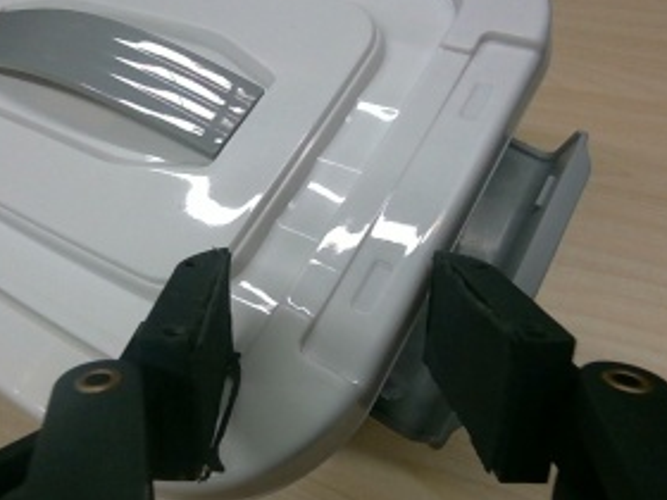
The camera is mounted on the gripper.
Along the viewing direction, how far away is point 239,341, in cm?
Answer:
I'd estimate 10.0 cm.
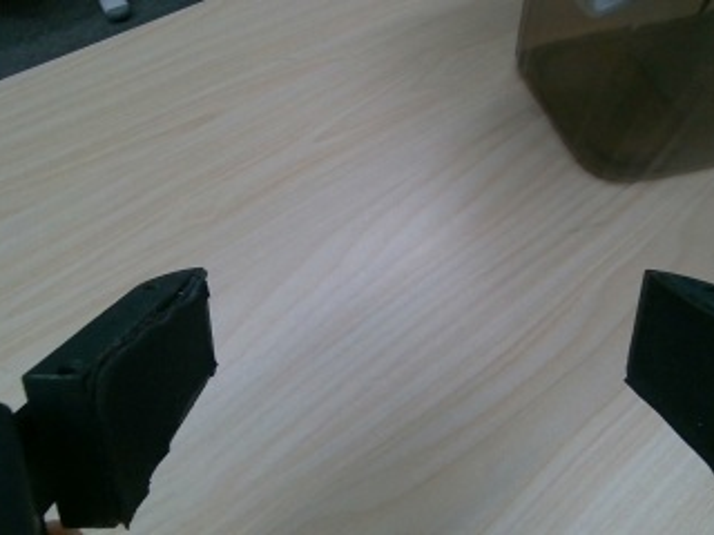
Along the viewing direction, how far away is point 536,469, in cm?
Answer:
I'd estimate 18.9 cm.
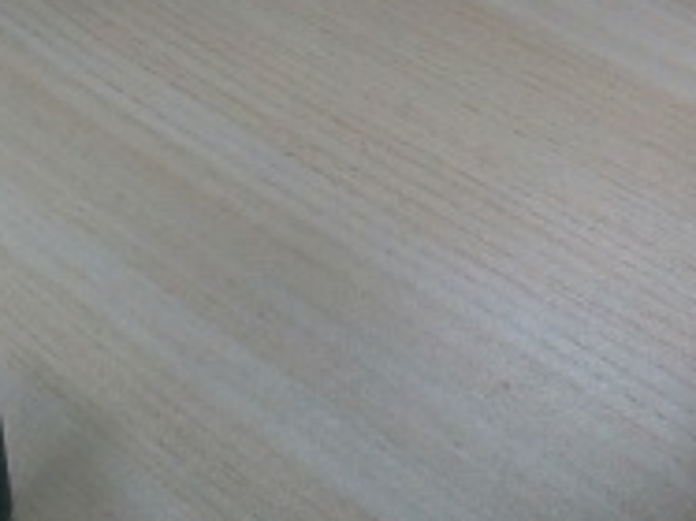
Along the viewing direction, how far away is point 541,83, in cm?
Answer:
I'd estimate 13.2 cm.
